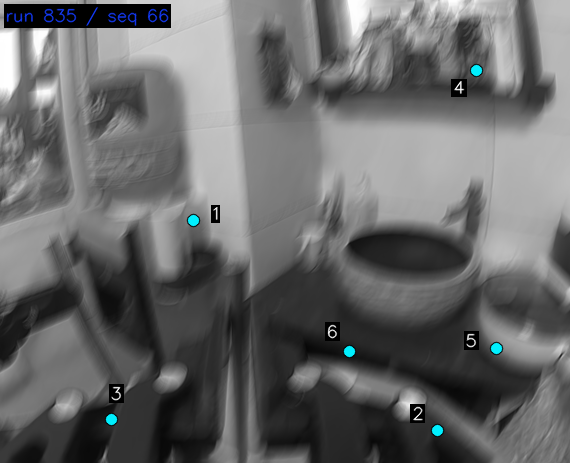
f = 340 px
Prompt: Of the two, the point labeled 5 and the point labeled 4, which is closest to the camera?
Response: point labeled 5

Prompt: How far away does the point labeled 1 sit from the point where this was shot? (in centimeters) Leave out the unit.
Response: 95.4

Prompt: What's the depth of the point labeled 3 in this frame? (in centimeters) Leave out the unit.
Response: 6.6

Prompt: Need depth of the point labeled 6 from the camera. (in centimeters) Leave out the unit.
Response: 77.5

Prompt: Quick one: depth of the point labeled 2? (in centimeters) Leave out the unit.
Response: 6.2

